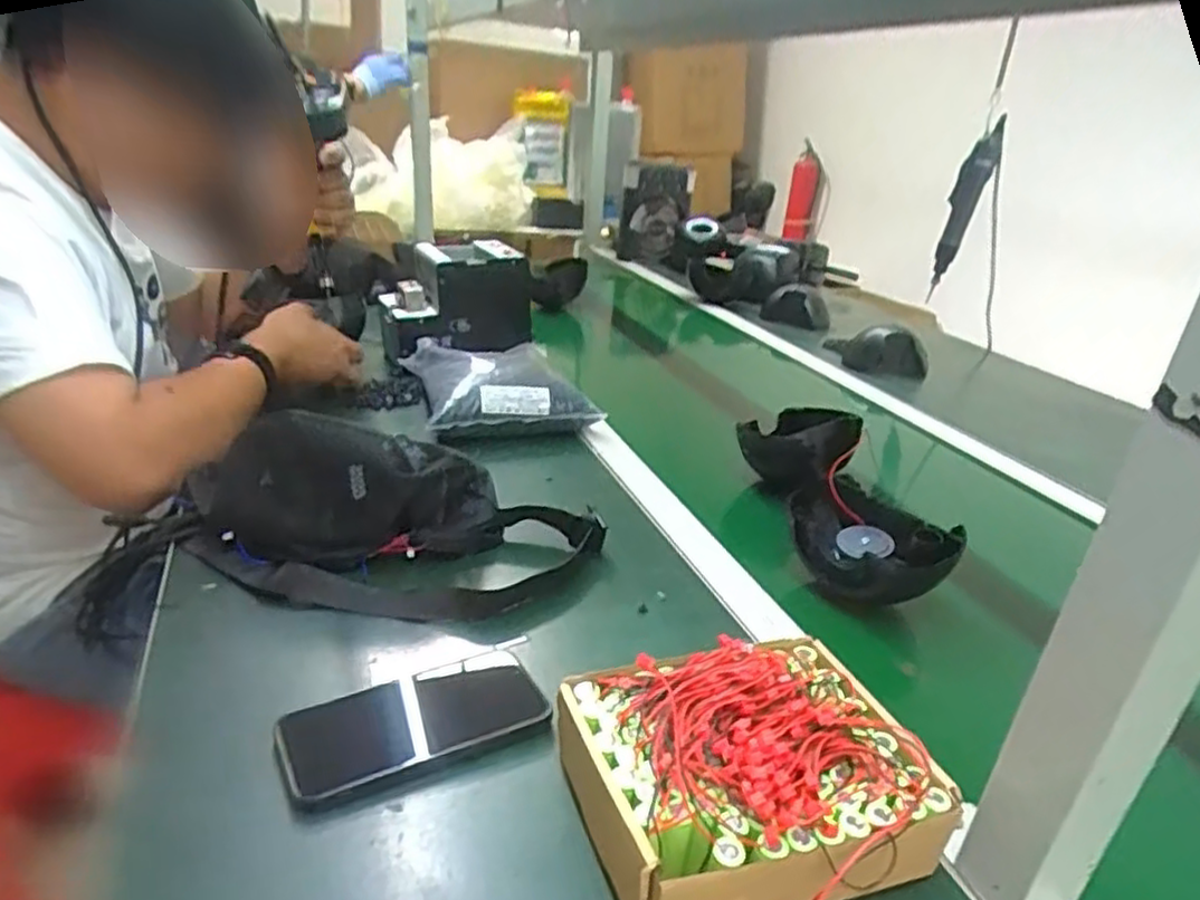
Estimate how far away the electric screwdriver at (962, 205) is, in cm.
121.6
